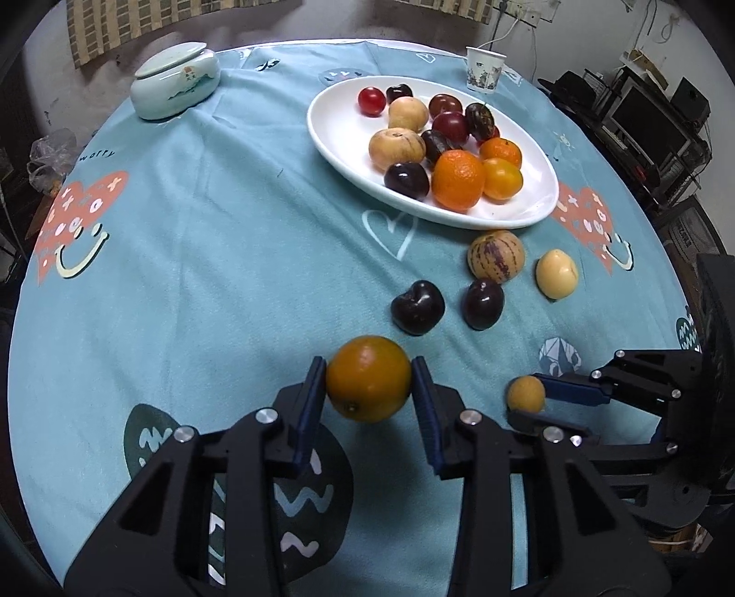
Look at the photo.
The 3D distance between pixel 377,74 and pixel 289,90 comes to 6 in.
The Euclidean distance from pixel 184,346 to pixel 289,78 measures 15 in.
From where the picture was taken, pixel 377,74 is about 14 in away.
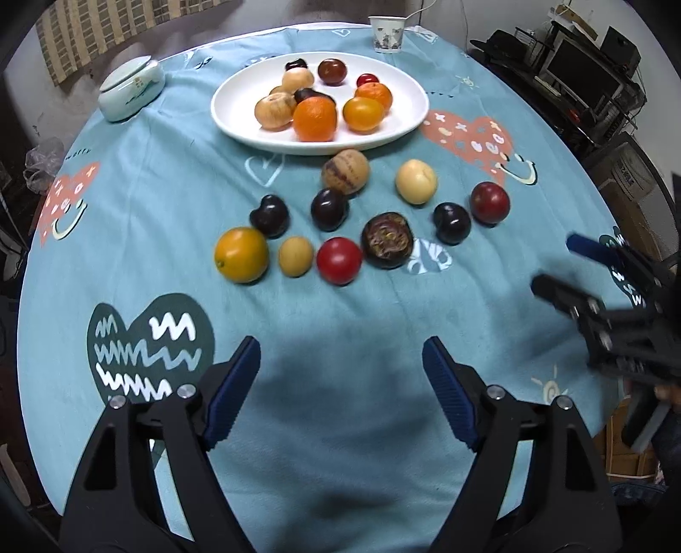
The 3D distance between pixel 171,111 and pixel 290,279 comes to 13 in.
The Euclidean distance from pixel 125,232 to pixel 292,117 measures 8 in.
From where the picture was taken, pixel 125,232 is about 7 in away.
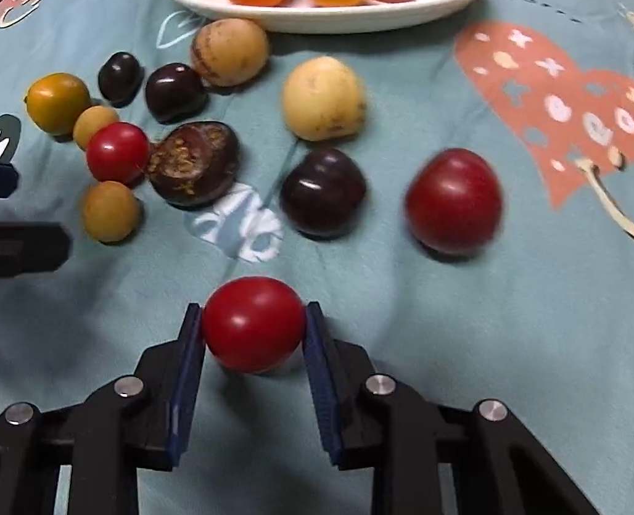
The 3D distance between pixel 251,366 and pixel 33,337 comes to 4 in.
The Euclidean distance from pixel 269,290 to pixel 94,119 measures 5 in.
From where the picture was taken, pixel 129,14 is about 9 in away.
